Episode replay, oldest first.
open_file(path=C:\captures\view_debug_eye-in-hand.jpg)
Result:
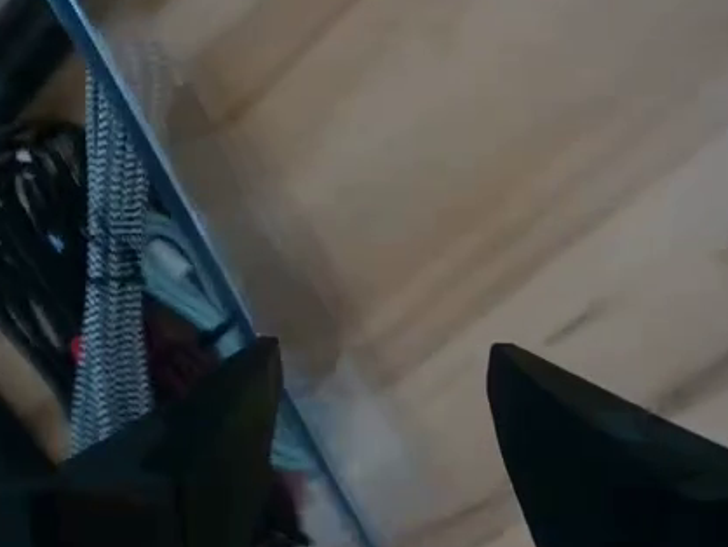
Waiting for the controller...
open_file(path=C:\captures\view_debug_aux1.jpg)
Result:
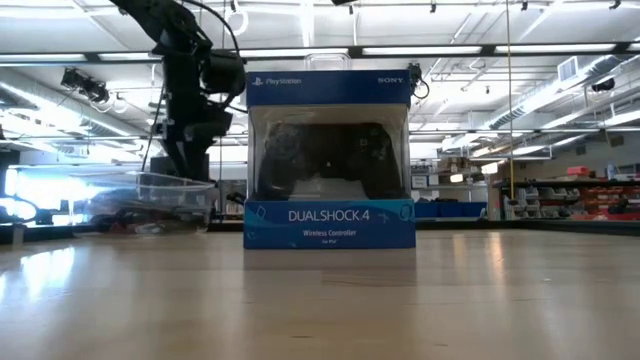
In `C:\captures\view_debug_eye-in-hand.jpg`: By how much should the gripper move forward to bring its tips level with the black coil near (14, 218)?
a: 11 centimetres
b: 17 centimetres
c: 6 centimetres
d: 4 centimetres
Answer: a: 11 centimetres
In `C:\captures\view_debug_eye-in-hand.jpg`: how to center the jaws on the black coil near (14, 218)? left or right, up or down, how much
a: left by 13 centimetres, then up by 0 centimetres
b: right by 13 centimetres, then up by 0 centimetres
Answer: a: left by 13 centimetres, then up by 0 centimetres
